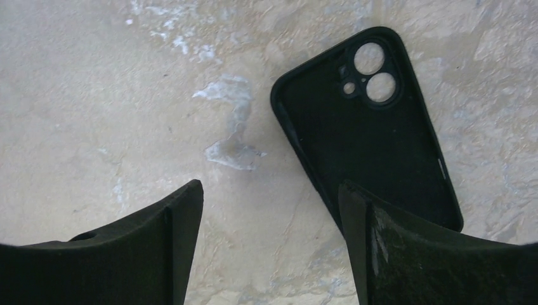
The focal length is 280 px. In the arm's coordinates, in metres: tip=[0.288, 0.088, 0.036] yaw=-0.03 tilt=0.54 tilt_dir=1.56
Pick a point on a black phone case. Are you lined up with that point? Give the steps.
Black phone case: pixel (368, 127)
Where the gripper would land: (272, 165)
Offset right in the picture ≈ 0.056 m
Offset up in the picture ≈ 0.026 m
Picture right, in the arm's axes = (cos(yaw), sin(yaw)) = (cos(-0.03), sin(-0.03)) = (1.000, -0.030)
Picture up, in the arm's axes = (-sin(yaw), cos(yaw)) = (0.030, 1.000)
Move = offset right × picture right + offset up × picture up = 0.056 × (1.000, -0.030) + 0.026 × (0.030, 1.000) = (0.057, 0.024) m
Target = tip + move = (0.288, 0.088) + (0.057, 0.024) = (0.345, 0.112) m
Distance to move = √(0.057² + 0.024²) = 0.062 m
Lined up (within 0.02 m)? 0.062 ≥ 0.02, so no
